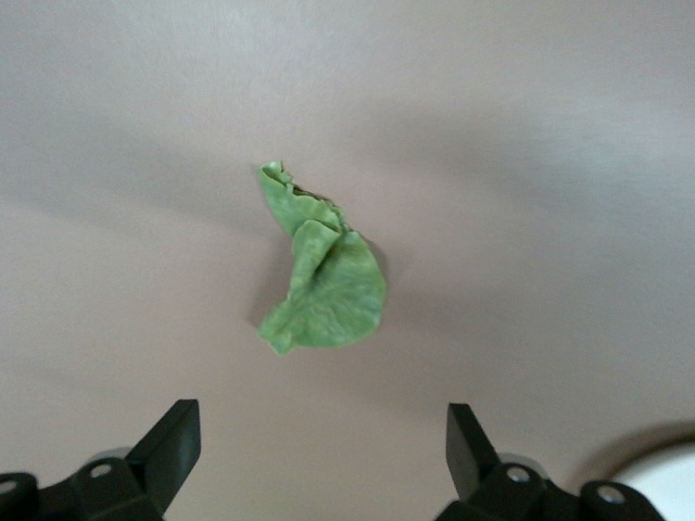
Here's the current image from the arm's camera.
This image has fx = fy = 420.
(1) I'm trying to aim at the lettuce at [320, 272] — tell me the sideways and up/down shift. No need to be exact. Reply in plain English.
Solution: Getting the TCP in line with the lettuce at [320, 272] takes 11 mm to the left and 45 mm up.
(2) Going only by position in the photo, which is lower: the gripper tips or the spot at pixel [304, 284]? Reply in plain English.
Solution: In the photo, the gripper tips appear lower than the spot at pixel [304, 284].
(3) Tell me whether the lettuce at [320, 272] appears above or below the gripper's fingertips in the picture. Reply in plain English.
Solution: The lettuce at [320, 272] appears above the gripper's fingertips in the picture.
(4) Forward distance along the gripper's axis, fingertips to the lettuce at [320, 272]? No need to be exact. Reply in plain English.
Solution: The approach-axis offset between the TCP and the lettuce at [320, 272] is 137 mm.
